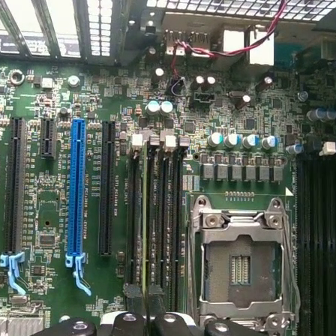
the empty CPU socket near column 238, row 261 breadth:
5.1 cm
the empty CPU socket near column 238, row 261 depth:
21.0 cm
